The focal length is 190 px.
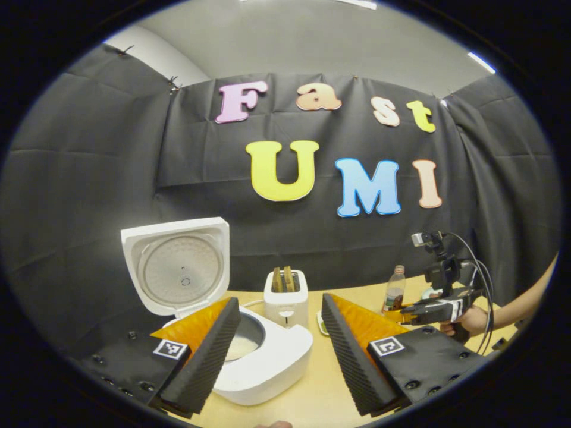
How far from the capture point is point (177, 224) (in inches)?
13.70

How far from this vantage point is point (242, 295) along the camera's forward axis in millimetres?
808

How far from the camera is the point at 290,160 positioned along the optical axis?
888 millimetres

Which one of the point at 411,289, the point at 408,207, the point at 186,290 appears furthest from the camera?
the point at 408,207

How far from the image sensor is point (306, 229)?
890mm

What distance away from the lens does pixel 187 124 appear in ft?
2.825

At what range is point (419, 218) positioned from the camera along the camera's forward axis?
83.1 centimetres

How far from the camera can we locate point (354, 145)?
86.5 centimetres

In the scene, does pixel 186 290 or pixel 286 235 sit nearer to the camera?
pixel 186 290

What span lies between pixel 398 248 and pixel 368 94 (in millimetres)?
1011

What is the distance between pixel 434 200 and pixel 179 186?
54.28 inches

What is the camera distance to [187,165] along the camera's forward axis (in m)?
0.864

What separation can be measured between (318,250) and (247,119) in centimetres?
85.4

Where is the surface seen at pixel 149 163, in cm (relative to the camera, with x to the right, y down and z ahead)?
(-71.4, -31.1, 78.5)

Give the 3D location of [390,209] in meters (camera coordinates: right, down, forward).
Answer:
(0.531, -0.028, 0.855)

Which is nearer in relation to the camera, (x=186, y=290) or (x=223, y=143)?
(x=186, y=290)

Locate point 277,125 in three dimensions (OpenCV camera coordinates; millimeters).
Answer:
(-36, -517, 881)

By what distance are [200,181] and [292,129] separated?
1.818 ft

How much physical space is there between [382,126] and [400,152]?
18.5cm

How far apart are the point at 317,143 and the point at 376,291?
0.860 metres

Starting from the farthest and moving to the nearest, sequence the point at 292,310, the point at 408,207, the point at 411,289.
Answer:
the point at 408,207 → the point at 411,289 → the point at 292,310

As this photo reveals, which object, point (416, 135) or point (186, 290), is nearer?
point (186, 290)

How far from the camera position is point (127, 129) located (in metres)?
0.599
